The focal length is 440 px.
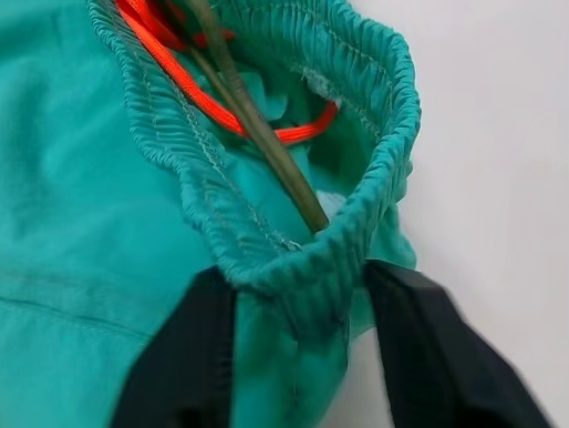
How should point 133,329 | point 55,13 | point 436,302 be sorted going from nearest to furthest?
point 436,302
point 133,329
point 55,13

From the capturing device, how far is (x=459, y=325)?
0.233 feet

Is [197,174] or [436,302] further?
[197,174]

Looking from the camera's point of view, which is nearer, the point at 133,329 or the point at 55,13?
the point at 133,329

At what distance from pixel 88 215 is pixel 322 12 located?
0.293 feet

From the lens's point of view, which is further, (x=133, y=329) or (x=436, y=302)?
(x=133, y=329)

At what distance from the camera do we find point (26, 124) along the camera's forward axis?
141mm

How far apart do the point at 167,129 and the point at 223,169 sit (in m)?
0.022

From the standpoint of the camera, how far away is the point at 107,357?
11.2cm

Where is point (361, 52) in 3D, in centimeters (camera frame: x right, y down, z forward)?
(1.9, -4.1, 11.4)

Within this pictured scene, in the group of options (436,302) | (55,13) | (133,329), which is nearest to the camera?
(436,302)

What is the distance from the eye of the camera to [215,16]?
14.9 cm

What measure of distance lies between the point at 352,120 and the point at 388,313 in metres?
0.069

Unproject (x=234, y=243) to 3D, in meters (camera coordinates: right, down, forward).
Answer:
(-0.011, 0.006, 0.092)

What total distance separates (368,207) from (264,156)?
2.31 inches

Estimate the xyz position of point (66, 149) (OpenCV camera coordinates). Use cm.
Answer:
(-7.2, -2.1, 14.1)

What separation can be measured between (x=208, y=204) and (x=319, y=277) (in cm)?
3.6

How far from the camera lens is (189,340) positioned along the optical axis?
6.7 cm

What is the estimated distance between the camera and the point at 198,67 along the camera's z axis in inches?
5.93

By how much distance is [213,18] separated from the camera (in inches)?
5.68

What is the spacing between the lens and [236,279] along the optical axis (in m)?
0.079

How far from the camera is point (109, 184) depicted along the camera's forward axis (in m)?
0.139

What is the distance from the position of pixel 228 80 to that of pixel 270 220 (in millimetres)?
49
